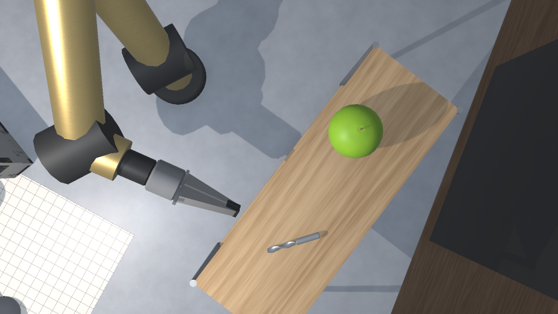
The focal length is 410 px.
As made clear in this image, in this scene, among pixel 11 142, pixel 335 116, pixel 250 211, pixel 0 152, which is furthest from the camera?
pixel 11 142

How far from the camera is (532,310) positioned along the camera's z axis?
6.228ft

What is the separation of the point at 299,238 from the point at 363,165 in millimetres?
153

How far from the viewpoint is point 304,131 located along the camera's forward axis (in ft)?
3.126

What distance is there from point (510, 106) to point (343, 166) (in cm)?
132.3

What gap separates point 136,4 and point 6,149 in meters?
0.493

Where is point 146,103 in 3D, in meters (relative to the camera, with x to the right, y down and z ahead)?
(-0.310, -0.124, 0.947)

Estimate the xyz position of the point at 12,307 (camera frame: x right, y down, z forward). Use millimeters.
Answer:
(-595, 336, 908)

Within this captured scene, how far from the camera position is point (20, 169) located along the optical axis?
919mm

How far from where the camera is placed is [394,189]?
0.641 metres

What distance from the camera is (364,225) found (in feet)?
2.096

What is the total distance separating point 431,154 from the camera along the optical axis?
957mm

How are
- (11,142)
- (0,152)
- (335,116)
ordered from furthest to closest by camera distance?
1. (11,142)
2. (0,152)
3. (335,116)

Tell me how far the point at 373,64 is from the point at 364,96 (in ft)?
0.174

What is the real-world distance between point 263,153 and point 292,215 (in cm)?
33.3

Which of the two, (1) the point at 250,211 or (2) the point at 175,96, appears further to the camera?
(2) the point at 175,96

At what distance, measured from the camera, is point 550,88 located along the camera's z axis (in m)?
1.430

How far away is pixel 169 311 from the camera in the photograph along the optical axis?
0.937 meters

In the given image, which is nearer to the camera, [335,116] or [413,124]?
[335,116]

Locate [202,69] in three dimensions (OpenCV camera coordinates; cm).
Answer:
(-17.3, -19.7, 91.7)

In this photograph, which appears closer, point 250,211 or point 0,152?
point 250,211

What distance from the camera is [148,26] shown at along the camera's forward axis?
67.6 centimetres

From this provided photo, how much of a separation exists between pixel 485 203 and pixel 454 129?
73.7 centimetres
